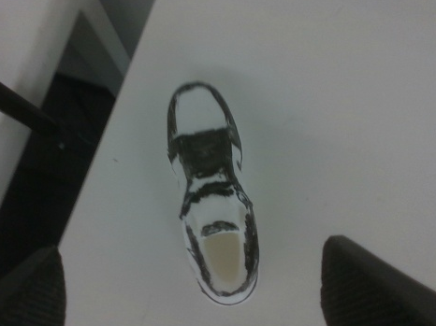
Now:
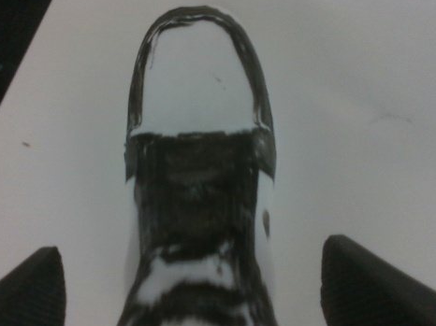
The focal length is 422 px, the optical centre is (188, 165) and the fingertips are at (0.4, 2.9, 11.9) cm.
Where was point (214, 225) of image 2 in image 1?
[215, 163]
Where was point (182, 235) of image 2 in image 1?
[203, 169]
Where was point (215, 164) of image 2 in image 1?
[212, 141]
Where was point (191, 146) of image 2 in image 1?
[201, 136]
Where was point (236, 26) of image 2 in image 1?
[212, 87]
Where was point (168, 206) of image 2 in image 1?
[195, 160]
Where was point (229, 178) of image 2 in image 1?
[219, 146]
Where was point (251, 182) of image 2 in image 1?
[228, 146]
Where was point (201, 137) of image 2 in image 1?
[204, 132]
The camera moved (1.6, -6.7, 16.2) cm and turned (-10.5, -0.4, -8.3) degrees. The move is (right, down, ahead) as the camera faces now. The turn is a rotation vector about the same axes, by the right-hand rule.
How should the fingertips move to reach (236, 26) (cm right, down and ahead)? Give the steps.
Same point in image 1: (212, 87)
Lens distortion: small, but the shift is too small to rely on once the turn is undone
Estimated depth ≈ 14.3 cm
Right of the camera = (x - centre x) × depth / focal length = (236 - 188) × 14.3 / 422 = 1.6 cm
Down from the camera = (y - centre y) × depth / focal length = (26 - 165) × 14.3 / 422 = -4.7 cm
From the fingertips = (right, down, depth) - fingertips = (1.6, -4.7, 14.3) - (0.4, 2.9, 11.9) = (1.2, -7.6, 2.4) cm
Between the fingers? no
